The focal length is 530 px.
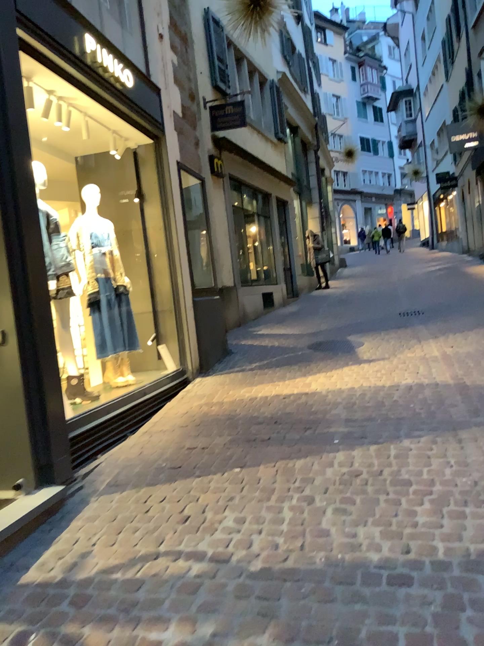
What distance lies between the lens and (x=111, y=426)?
13.2ft

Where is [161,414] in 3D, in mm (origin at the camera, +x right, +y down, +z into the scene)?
(-662, 813, 4449)

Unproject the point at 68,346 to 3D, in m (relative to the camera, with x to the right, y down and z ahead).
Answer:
(-1.21, 0.21, 3.74)

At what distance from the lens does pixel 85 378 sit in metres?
4.27

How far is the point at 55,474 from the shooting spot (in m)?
3.17

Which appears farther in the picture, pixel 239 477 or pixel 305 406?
pixel 305 406

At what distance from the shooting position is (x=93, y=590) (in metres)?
2.16

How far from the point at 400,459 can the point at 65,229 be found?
3.02 metres

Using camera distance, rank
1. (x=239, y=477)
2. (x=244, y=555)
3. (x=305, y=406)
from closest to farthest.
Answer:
(x=244, y=555) < (x=239, y=477) < (x=305, y=406)

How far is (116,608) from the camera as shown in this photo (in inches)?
79.5

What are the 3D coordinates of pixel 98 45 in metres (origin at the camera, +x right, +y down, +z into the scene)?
(-1.16, -2.21, 4.37)

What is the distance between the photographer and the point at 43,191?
13.0 feet

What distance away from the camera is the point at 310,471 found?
308 cm

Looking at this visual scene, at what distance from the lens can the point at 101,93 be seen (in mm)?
4523

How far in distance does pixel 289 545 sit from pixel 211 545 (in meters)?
0.35

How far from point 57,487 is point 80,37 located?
10.6 ft

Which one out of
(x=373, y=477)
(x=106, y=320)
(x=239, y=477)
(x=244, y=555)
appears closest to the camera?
(x=244, y=555)

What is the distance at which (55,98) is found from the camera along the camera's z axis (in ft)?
13.7

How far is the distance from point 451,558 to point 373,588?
376mm

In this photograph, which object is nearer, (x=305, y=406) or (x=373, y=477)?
(x=373, y=477)

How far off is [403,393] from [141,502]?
7.77 ft

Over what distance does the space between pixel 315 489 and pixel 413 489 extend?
0.50 m
